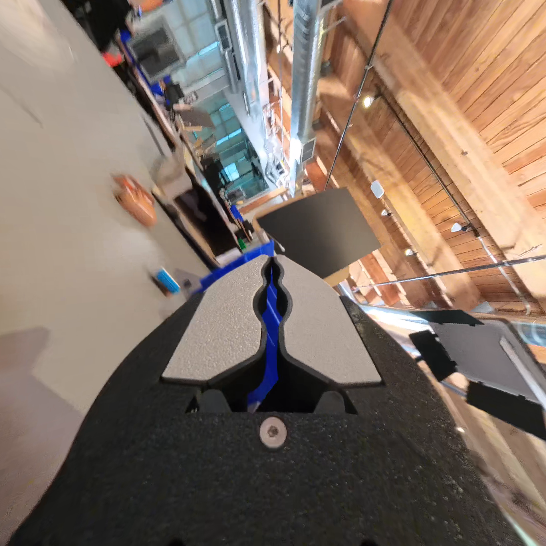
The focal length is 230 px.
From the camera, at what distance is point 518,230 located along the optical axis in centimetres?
218.7

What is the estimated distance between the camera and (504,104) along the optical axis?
201.5 centimetres

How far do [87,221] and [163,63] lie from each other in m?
2.128

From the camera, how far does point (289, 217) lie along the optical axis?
0.791 metres

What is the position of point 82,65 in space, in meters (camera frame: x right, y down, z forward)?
(-0.356, -0.388, 0.429)

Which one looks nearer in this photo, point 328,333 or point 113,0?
point 328,333

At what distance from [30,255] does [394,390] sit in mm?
209

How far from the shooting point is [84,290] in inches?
6.71

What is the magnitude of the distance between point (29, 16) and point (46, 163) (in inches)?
6.46

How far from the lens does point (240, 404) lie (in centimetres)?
29.2

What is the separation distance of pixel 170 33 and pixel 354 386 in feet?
7.835

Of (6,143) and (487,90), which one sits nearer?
(6,143)

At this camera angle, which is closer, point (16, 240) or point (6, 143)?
point (16, 240)

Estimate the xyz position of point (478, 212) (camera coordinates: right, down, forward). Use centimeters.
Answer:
(208.6, -61.9, 233.3)

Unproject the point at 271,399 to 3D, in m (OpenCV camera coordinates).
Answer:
(-0.001, 0.077, 0.139)

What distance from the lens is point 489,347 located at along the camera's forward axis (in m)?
0.587

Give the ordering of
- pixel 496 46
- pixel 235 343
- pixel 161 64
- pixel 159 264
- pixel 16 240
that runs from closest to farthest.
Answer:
pixel 235 343
pixel 16 240
pixel 159 264
pixel 161 64
pixel 496 46

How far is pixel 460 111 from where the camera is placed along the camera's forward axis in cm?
235.6

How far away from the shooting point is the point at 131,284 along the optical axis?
22.9 cm

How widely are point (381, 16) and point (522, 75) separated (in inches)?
63.95

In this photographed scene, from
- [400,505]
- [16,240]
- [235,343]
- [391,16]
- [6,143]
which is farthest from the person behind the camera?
[391,16]

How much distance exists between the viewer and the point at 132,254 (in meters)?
0.259

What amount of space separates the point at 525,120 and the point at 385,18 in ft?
4.882
